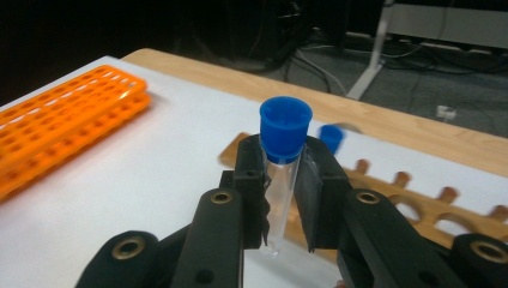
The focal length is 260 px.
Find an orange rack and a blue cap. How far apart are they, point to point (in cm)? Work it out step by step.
Orange rack: pixel (55, 123), depth ≈ 33.4 cm
Blue cap: pixel (284, 111), depth ≈ 7.4 cm
Offset in the image plane ≈ 26.5 cm
Depth offset = 33.4 - 7.4 = 26.0 cm
Total distance = sqrt(offset in the image plane^2 + depth offset^2) = sqrt(26.5^2 + 26.0^2) = 37.1 cm
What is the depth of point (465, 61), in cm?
161.7
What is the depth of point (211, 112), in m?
0.40
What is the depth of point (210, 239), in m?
0.05
